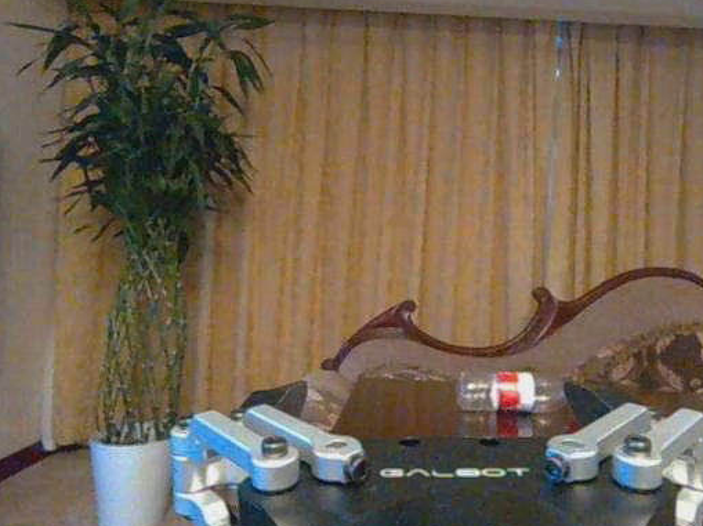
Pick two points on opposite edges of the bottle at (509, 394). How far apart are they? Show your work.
Physical span ≈ 6.0 cm
Edges: (509, 410), (510, 371)
Apparent span = √((510 - 509)² + (410 - 371)²) = 39 px
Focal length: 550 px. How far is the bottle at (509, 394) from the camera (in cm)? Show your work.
Distance = focal length · physical span / apparent span = 550 · 6.0 / 39 = 84.6 cm
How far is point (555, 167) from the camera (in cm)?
276.9
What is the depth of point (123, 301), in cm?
204.2
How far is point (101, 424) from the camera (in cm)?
206.3
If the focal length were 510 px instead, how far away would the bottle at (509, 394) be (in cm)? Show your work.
Distance = focal length · physical span / apparent span = 510 · 6.0 / 39 = 78.5 cm
